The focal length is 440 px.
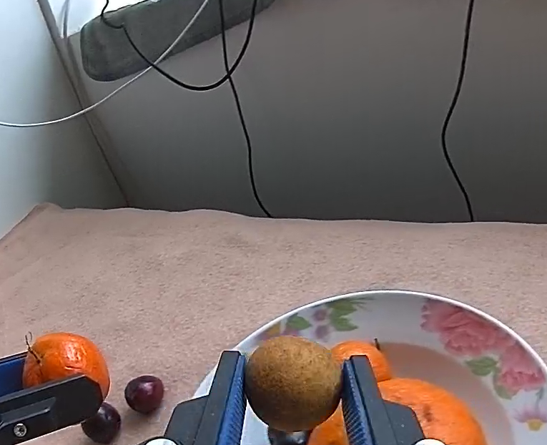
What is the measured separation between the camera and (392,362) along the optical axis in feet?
0.70

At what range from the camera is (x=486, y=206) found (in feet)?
1.39

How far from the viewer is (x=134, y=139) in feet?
1.93

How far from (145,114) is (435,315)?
45.8 cm

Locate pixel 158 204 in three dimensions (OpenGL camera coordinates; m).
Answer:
(-0.172, 0.029, -0.645)

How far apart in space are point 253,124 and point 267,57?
8.2 cm

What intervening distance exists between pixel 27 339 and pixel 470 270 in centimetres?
34.7

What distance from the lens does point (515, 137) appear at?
370 millimetres

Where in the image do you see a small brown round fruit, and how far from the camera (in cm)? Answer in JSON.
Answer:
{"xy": [292, 381], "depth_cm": 10.5}

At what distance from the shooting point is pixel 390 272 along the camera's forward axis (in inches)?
11.23

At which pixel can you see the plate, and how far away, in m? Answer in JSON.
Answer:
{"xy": [537, 376], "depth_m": 0.163}

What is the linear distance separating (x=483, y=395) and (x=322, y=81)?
0.33 metres

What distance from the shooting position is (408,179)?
1.459ft

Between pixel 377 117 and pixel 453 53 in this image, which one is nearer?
pixel 453 53

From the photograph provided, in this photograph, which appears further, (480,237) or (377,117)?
(377,117)

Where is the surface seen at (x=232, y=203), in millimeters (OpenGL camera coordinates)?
(-53, 25, -571)

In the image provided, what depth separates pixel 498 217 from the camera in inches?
16.64

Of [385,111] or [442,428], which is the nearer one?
[442,428]

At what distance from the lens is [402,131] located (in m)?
0.42
